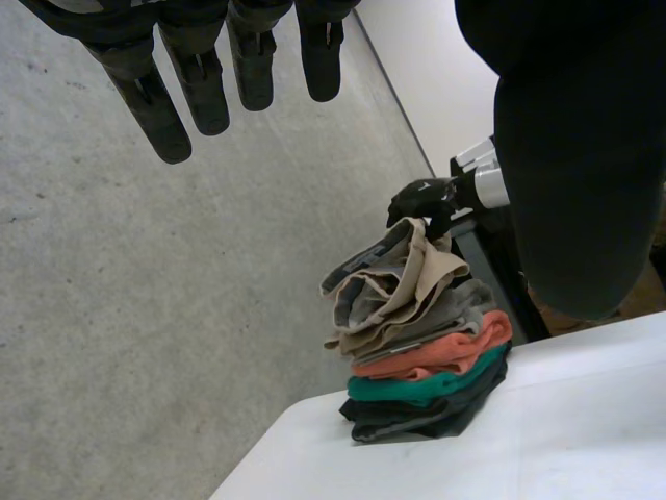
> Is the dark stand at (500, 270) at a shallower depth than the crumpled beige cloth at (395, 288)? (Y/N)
N
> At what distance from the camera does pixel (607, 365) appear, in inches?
The camera is 20.7 inches from pixel (607, 365).
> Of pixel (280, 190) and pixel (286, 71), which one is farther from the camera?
That's pixel (286, 71).
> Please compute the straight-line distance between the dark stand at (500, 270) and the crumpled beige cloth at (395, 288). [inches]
Roughly 51.7 inches.
